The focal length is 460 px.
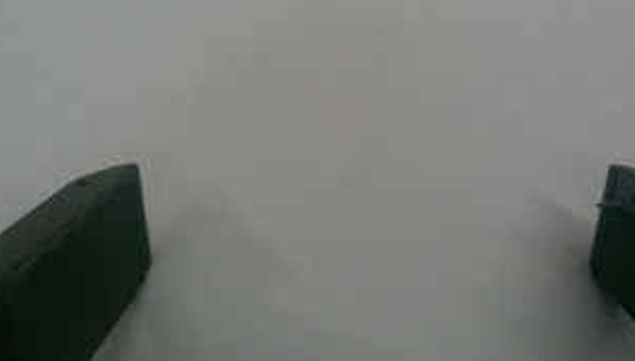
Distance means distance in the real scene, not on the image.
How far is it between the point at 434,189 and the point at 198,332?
0.195ft

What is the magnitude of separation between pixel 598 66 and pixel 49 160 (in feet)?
0.463

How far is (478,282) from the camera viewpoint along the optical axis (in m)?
0.096

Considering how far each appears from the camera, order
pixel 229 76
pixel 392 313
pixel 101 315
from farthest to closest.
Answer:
pixel 229 76 → pixel 392 313 → pixel 101 315

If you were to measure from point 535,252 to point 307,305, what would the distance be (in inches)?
1.99

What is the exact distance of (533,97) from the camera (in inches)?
4.48

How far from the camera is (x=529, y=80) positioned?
116mm

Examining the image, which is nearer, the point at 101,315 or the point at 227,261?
the point at 101,315

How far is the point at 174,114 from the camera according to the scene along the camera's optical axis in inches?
4.46

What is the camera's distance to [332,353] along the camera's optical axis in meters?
0.092

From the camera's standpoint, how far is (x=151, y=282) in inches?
3.84

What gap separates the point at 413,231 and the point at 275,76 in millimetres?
53

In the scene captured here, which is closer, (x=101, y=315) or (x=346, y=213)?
(x=101, y=315)

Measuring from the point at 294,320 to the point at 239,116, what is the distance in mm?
50

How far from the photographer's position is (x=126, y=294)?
8.4 cm

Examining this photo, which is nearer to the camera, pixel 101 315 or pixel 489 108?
pixel 101 315

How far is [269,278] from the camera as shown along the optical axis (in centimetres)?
9.7

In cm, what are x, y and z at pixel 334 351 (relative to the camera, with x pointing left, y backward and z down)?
(-0.3, -9.2, 3.4)

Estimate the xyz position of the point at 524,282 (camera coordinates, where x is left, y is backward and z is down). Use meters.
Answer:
(-0.044, -0.096, 0.021)

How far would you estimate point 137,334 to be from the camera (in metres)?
0.093

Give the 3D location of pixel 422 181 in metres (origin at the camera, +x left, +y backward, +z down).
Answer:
(-0.024, -0.105, 0.000)

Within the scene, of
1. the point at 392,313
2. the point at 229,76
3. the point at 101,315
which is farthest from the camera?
the point at 229,76

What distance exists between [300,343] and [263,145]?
0.148 feet
